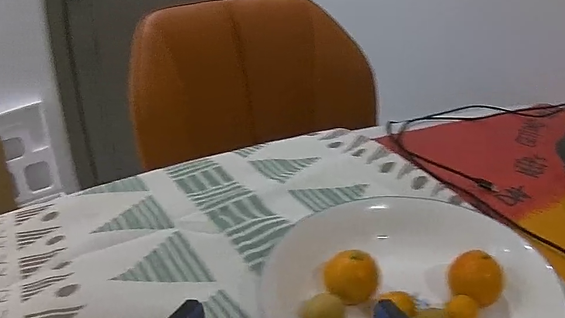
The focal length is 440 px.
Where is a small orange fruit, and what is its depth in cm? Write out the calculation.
Pixel: (352, 275)
Edges: (323, 277), (378, 277)
Apparent span = 378 - 323 = 55 px
True span ≈ 3.7 cm
Depth = focal length · true span / apparent span = 440 · 3.7 / 55 = 29.6 cm
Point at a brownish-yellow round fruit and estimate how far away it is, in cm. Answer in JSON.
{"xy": [323, 312], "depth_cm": 26.3}
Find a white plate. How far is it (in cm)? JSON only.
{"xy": [413, 238], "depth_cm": 33.2}
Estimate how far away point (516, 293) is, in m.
0.277
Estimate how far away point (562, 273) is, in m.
0.323
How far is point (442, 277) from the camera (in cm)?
31.2
